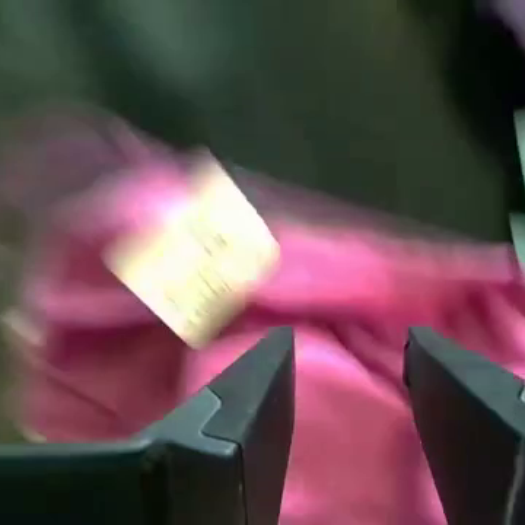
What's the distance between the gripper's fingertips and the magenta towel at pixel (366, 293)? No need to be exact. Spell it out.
Eight centimetres.
